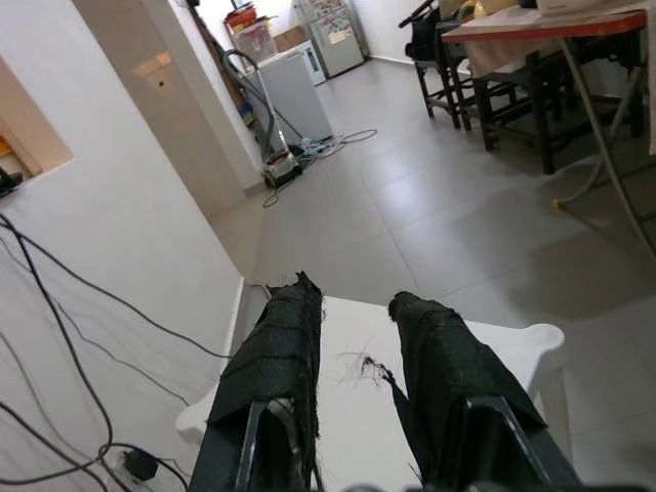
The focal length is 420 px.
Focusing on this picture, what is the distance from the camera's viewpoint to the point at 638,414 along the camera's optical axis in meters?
0.83

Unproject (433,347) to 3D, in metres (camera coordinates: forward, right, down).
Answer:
(0.077, 0.019, 0.018)

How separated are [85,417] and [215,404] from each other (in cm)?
84.9

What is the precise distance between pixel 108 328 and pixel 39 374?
20.1 centimetres

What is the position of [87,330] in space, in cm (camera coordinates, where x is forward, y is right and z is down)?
(83.5, -48.2, 15.9)

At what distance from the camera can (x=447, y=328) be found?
0.08 meters

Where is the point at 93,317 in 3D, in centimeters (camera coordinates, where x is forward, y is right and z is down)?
(86.4, -48.7, 13.7)

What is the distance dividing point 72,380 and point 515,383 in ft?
2.85

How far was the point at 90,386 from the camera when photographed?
0.79m

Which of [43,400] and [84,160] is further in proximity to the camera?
[84,160]

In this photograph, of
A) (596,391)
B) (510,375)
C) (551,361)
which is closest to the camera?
(510,375)

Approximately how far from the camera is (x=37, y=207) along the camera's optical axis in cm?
83.0

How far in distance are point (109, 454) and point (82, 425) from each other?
77mm

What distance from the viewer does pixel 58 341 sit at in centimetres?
75.7

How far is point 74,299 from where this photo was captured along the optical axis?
2.716 ft

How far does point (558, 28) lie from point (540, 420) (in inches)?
41.80

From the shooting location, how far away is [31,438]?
643mm

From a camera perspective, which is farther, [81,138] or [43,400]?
[81,138]

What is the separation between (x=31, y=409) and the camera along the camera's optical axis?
0.66m

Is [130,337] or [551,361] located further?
[130,337]

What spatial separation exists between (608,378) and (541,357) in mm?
495

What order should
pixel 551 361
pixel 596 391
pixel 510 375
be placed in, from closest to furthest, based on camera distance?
pixel 510 375
pixel 551 361
pixel 596 391

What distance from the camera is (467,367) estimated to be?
69mm
